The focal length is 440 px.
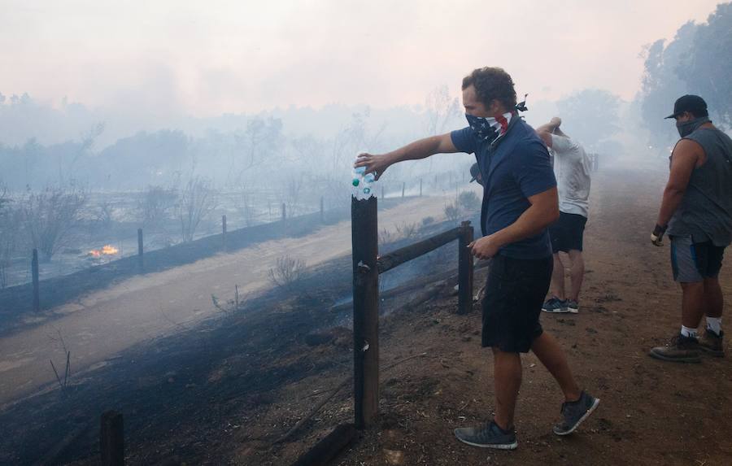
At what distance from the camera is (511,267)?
89.7 inches

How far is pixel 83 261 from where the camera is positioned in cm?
1983

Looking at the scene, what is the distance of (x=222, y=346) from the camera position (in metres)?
8.38

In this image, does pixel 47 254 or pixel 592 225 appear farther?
pixel 47 254

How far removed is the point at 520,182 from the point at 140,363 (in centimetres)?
882

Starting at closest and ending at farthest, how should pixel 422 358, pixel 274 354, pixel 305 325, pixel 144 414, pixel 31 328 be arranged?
pixel 422 358 → pixel 144 414 → pixel 274 354 → pixel 305 325 → pixel 31 328

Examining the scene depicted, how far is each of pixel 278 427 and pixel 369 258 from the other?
219 centimetres

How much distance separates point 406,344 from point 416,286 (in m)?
3.24

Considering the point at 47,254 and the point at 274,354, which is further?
the point at 47,254

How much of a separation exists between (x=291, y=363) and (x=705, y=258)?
194 inches

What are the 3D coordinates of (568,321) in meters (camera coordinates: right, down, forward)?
(2.16, 0.95, 4.72)

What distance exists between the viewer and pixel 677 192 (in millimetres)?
3459

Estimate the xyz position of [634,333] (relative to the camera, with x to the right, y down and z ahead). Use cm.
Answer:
(269, 101, 443)

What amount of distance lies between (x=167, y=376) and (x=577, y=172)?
263 inches

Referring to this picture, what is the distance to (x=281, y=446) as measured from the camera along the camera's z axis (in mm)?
3387

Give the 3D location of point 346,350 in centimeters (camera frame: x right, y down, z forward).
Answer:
(-27, 158, 599)

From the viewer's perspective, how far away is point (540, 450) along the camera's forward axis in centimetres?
258

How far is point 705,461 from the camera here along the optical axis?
98.4 inches

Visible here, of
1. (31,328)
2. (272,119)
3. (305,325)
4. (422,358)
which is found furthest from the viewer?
(272,119)

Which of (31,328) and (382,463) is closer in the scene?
(382,463)

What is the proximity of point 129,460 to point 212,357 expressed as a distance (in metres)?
3.32

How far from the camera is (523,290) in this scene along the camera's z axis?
227 cm

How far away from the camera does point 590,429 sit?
281 cm
